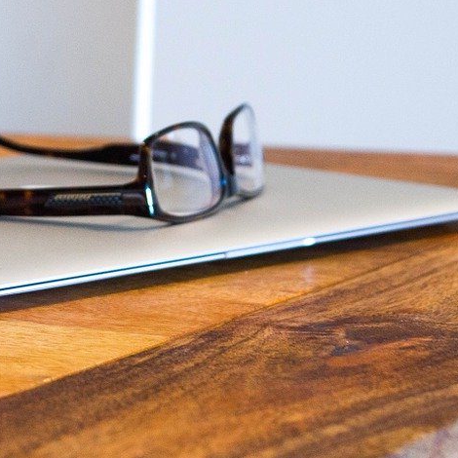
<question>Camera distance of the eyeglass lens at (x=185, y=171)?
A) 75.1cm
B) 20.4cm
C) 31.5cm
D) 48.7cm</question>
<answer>A</answer>
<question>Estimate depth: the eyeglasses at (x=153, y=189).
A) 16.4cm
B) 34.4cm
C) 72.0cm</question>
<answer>C</answer>
